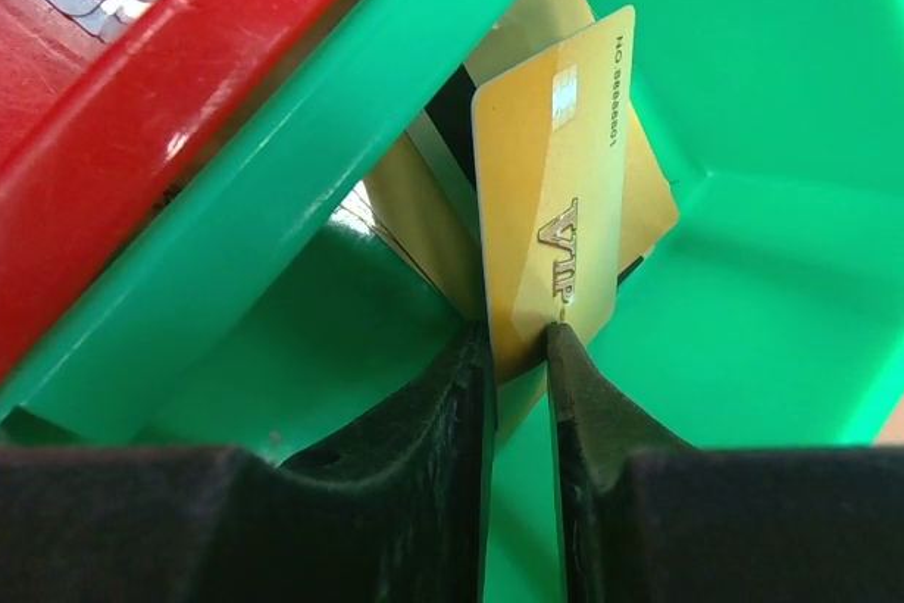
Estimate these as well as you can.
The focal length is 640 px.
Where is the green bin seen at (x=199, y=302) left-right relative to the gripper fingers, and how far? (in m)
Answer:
left by 0.035
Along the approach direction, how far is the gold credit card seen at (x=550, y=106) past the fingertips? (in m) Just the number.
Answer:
0.013
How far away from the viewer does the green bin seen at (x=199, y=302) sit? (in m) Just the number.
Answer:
0.074
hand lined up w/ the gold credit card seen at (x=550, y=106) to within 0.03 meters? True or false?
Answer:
False
